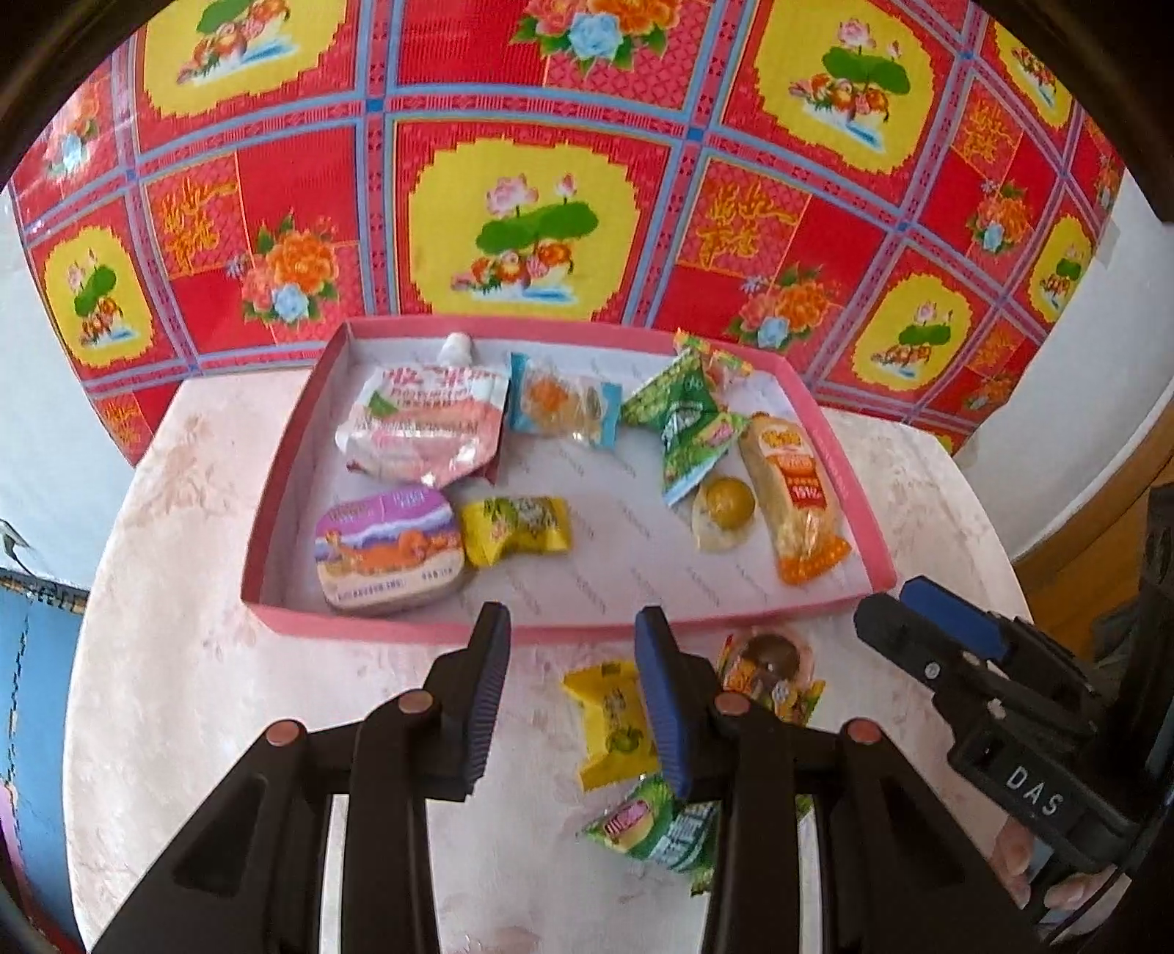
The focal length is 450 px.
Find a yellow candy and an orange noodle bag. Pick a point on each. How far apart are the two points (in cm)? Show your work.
Yellow candy: pixel (518, 529), depth ≈ 17.1 cm
Orange noodle bag: pixel (797, 492), depth ≈ 20.5 cm
Offset in the image plane ≈ 13.5 cm
Depth offset = 20.5 - 17.1 = 3.4 cm
Total distance = sqrt(offset in the image plane^2 + depth offset^2) = sqrt(13.5^2 + 3.4^2) = 13.9 cm
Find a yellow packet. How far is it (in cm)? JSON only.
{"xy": [610, 723], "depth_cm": 13.3}
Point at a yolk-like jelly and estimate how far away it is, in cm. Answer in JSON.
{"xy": [723, 514], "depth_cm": 20.0}
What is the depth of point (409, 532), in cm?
16.3
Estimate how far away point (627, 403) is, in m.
0.23
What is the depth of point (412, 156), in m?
0.15
